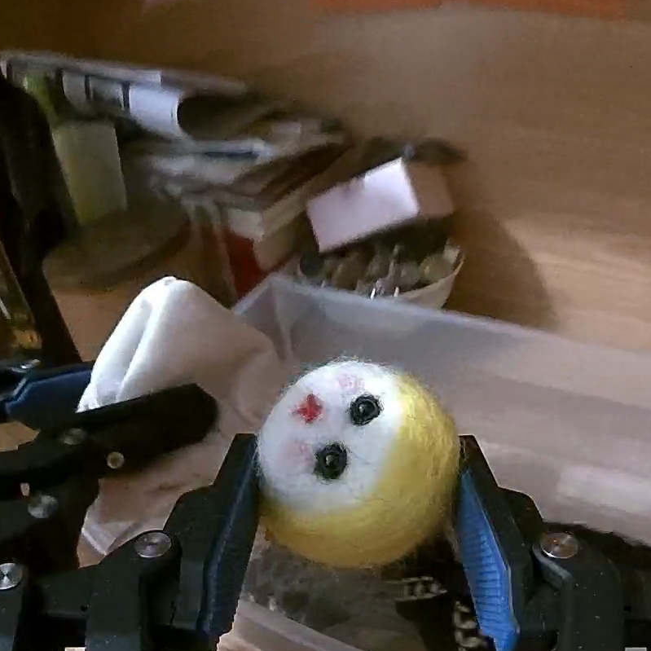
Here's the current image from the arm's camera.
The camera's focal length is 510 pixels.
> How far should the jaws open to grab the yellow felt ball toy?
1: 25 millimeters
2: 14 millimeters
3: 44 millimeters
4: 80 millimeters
3
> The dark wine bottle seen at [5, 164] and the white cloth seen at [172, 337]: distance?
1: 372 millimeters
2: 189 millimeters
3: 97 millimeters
2
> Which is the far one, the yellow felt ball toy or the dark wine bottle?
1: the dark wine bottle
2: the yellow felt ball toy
1
